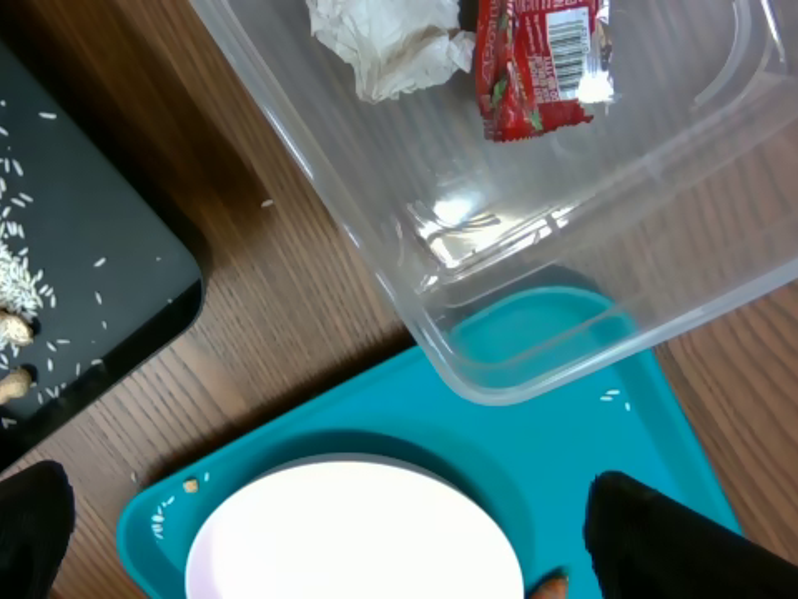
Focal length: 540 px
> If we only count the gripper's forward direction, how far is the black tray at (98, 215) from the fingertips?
Close to 17.4 cm.
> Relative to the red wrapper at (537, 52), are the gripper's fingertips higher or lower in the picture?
In the picture, the gripper's fingertips appear lower than the red wrapper at (537, 52).
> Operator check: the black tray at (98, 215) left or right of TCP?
Left!
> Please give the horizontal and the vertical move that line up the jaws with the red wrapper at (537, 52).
Adjust 7.9 cm right and 6.7 cm up.
